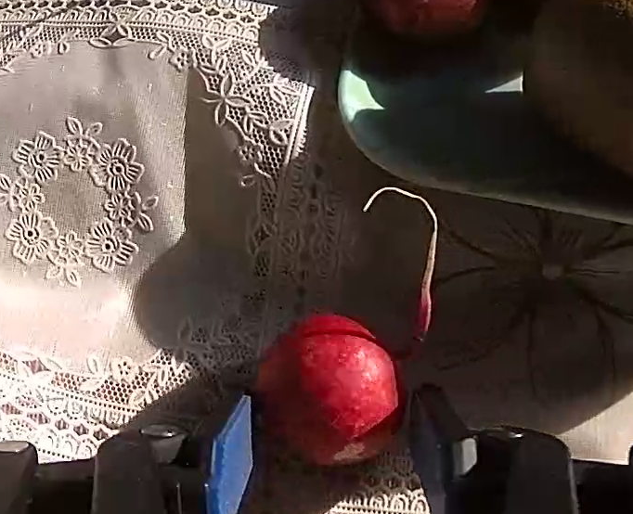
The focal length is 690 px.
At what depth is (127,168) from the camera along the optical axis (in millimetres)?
186

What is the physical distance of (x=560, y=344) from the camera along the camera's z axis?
178mm

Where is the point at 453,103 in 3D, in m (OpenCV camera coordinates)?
(0.038, -0.043, 0.187)

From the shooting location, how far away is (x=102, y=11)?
0.194 meters

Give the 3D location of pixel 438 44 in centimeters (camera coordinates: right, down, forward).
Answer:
(3.4, -6.0, 18.8)

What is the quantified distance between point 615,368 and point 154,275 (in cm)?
13.0

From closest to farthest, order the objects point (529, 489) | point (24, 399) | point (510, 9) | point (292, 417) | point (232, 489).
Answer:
point (529, 489) → point (232, 489) → point (292, 417) → point (24, 399) → point (510, 9)

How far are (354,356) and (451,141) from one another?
0.232ft

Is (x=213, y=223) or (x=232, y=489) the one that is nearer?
(x=232, y=489)

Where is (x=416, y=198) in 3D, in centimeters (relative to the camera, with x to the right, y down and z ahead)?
(2.6, -1.5, 17.7)

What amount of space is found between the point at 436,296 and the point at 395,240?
0.061 ft

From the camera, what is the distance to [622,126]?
155 mm

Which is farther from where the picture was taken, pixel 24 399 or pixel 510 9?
pixel 510 9

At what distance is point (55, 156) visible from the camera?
0.184 m

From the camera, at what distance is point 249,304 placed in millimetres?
189

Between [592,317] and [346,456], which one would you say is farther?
[592,317]

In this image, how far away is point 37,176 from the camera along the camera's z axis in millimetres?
184

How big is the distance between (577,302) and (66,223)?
143mm

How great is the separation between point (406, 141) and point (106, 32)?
0.093m

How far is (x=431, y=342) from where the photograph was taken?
0.181 m

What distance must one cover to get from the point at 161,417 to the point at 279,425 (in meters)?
0.046

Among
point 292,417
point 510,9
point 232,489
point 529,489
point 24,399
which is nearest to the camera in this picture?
point 529,489

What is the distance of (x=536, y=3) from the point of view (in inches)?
7.08
